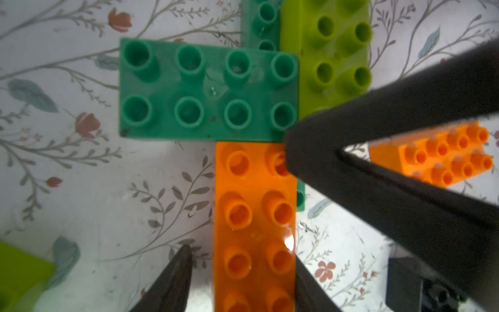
Toward the lime green brick near x=324, y=28, the orange lego brick near x=439, y=155 must move in the image in this vertical direction: up.
The photo shows the lime green brick near x=324, y=28, relative to the orange lego brick near x=439, y=155, on the left.
